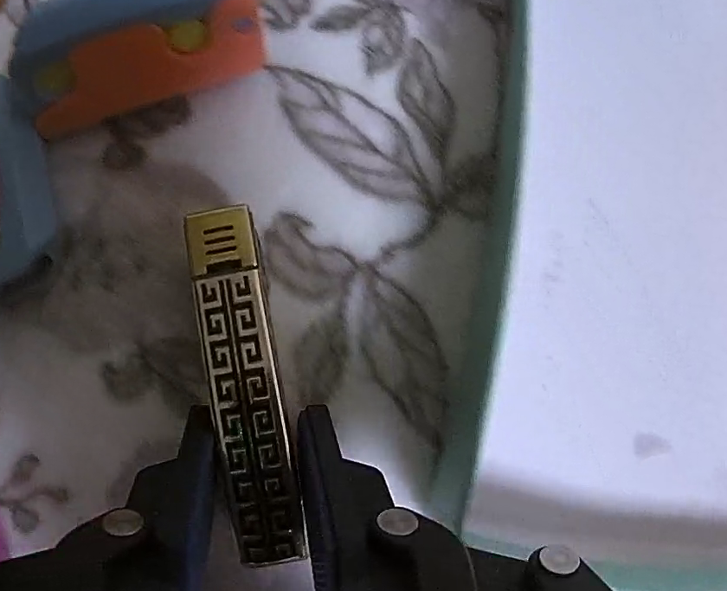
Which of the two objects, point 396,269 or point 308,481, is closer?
point 308,481

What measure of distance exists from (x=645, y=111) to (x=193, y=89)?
14.8cm

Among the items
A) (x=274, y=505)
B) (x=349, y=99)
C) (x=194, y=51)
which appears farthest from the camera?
(x=349, y=99)

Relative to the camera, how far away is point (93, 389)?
0.400ft

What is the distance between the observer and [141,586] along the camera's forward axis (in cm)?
6.4

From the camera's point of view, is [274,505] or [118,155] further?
[118,155]

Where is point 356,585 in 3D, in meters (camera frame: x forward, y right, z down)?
(0.070, 0.001, 0.042)

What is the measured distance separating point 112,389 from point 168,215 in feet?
0.16

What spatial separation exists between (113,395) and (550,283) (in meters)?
0.12

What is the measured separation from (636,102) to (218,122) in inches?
5.40

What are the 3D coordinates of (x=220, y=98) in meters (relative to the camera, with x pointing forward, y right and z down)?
(0.144, -0.040, -0.058)

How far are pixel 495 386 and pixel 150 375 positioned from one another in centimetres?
8.7

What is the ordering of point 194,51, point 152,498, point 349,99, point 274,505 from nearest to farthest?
point 152,498, point 274,505, point 194,51, point 349,99

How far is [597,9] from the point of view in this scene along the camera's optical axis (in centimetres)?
16.5

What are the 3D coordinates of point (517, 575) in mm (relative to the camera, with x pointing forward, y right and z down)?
(74, 26, 44)

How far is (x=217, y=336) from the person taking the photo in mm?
106

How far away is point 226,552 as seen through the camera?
0.383 feet

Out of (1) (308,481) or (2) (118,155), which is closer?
(1) (308,481)

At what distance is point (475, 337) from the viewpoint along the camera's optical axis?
0.13m

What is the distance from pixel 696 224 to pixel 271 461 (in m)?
0.15

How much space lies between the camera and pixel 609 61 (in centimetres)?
15.9

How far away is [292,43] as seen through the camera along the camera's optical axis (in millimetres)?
150

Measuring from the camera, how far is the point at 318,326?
0.434ft
